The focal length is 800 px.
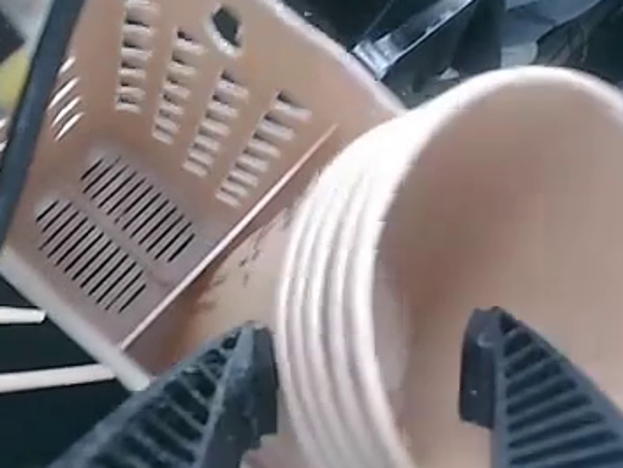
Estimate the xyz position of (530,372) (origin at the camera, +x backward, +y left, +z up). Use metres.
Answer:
(-0.107, -0.029, -0.019)

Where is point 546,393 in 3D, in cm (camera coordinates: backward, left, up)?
(-10.4, -3.1, -2.1)

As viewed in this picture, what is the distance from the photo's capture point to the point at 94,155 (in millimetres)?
309

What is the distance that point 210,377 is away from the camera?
0.380 ft

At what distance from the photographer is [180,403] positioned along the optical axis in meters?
0.11

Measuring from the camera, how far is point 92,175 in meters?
0.31

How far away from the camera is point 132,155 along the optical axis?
0.31 m

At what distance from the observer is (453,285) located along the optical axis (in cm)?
20.1

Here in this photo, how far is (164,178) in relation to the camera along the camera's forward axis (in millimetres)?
316

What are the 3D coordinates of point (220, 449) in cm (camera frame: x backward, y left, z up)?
(-10.7, 1.2, -2.8)

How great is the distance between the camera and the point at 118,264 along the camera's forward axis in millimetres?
303

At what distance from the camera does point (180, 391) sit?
0.368 feet
